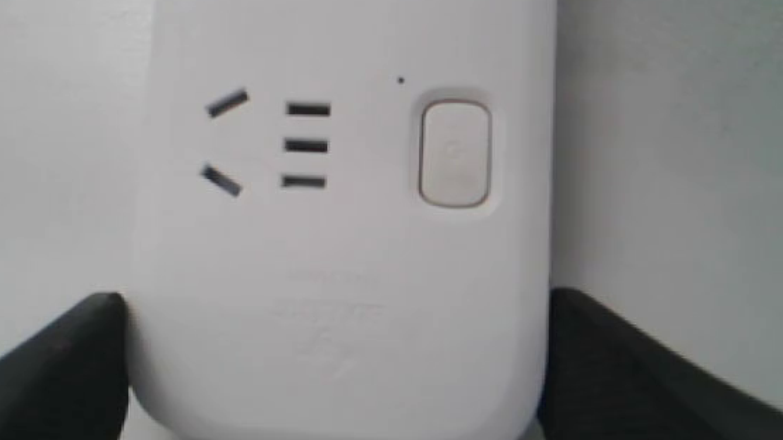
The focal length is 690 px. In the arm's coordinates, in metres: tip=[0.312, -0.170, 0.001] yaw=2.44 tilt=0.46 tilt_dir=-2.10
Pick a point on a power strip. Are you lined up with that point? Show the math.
Power strip: at (339, 294)
Where the gripper would land: (338, 369)
Gap right in the image ≈ 0.000 m
Gap up in the image ≈ 0.013 m
Image right, in the arm's axes = (cos(yaw), sin(yaw)) = (cos(2.44), sin(2.44)) = (-0.764, 0.645)
Image up, in the arm's axes = (-sin(yaw), cos(yaw)) = (-0.645, -0.764)
Move = gap right × image right + gap up × image up = 0.000 × (-0.764, 0.645) + 0.013 × (-0.645, -0.764) = (-0.008, -0.010) m
New position = tip + move = (0.312, -0.170) + (-0.008, -0.010) = (0.304, -0.180) m
Distance to move = √((-0.008)² + (-0.010)²) = 0.013 m
Lined up (within 0.02 m)? 0.013 < 0.02, so yes
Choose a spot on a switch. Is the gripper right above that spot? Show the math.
Switch: at (454, 124)
Where the gripper would land: (338, 369)
Gap right in the image ≈ 0.020 m
Gap up in the image ≈ 0.042 m
Image right, in the arm's axes = (cos(yaw), sin(yaw)) = (cos(2.44), sin(2.44)) = (-0.764, 0.645)
Image up, in the arm's axes = (-sin(yaw), cos(yaw)) = (-0.645, -0.764)
Move = gap right × image right + gap up × image up = 0.020 × (-0.764, 0.645) + 0.042 × (-0.645, -0.764) = (-0.042, -0.019) m
New position = tip + move = (0.312, -0.170) + (-0.042, -0.019) = (0.270, -0.189) m
Distance to move = √((-0.042)² + (-0.019)²) = 0.046 m
Lined up (within 0.02 m)? 0.046 ≥ 0.02, so no
